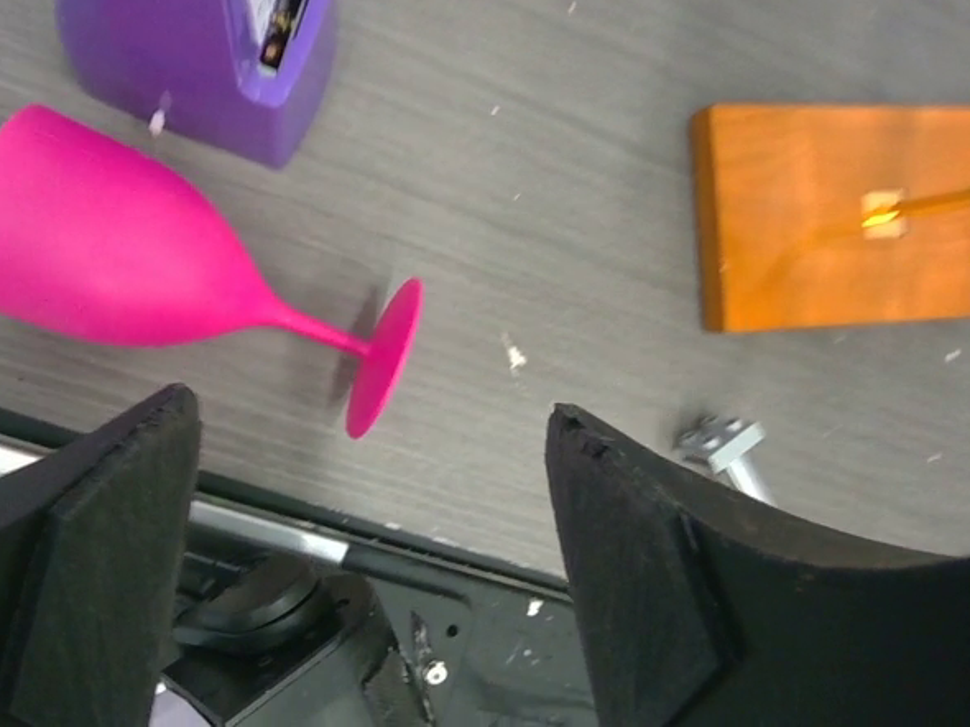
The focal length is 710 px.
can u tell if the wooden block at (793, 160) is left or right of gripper right
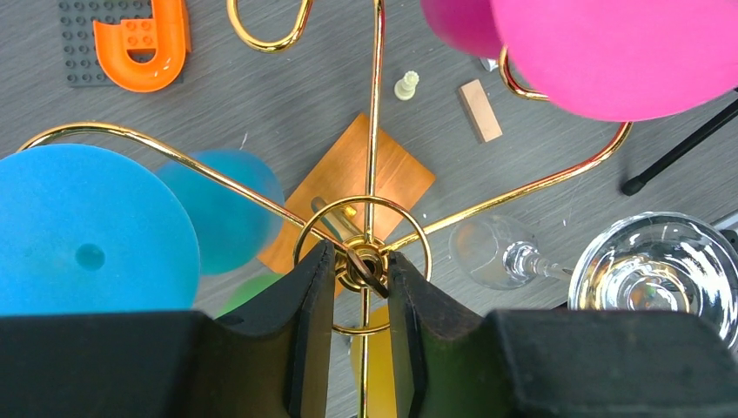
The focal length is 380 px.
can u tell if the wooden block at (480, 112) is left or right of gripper right
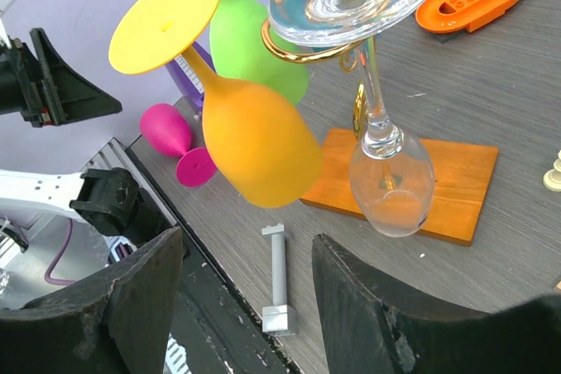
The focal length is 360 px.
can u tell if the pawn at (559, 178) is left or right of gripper right
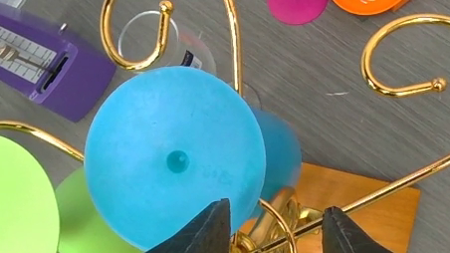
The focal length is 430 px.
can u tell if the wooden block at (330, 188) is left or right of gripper right
